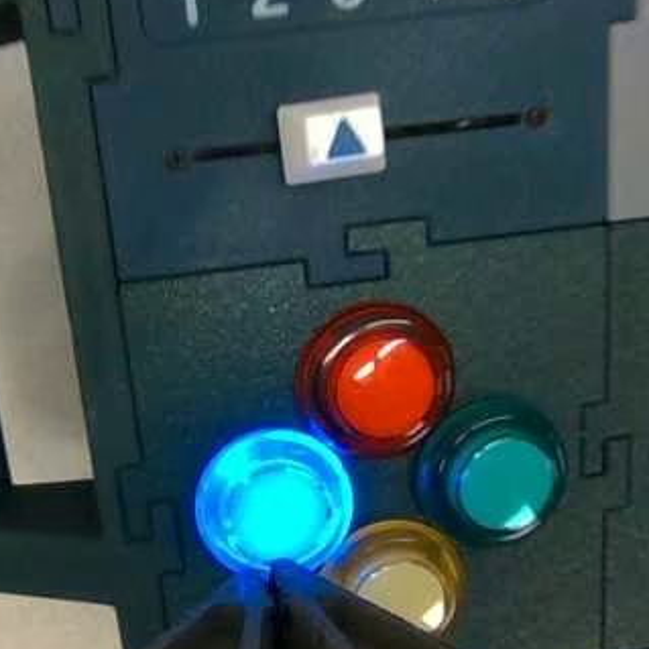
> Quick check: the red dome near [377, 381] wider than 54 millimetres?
No.
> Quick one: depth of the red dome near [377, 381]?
Around 17.1 centimetres.
